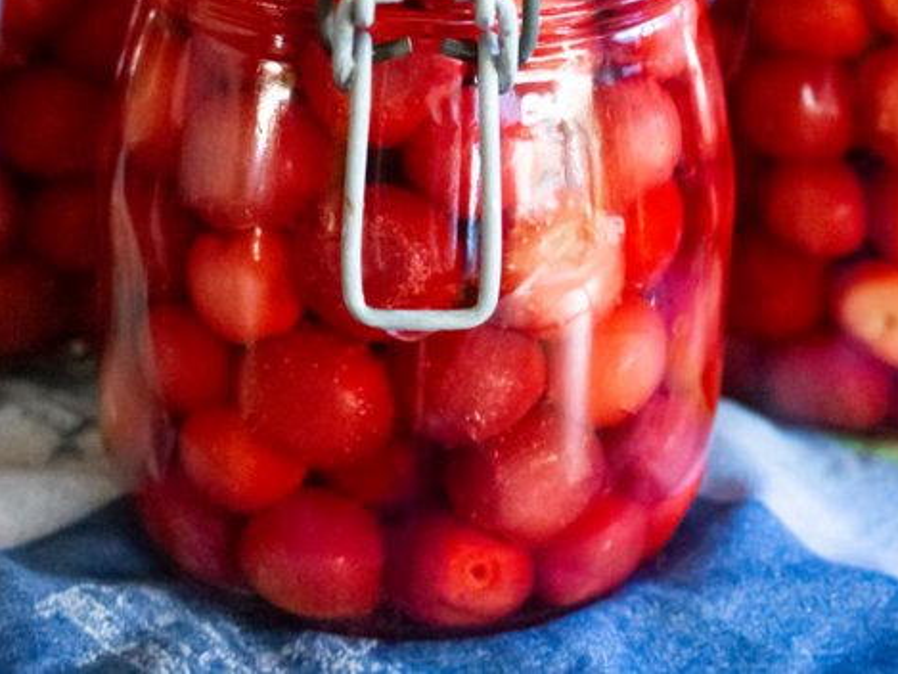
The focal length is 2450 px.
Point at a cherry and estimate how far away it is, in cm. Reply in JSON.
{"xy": [385, 257], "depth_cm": 40.6}
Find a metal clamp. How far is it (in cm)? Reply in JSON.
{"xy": [360, 119], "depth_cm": 38.4}
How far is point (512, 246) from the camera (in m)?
0.409
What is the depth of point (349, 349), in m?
0.410
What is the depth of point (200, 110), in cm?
42.4
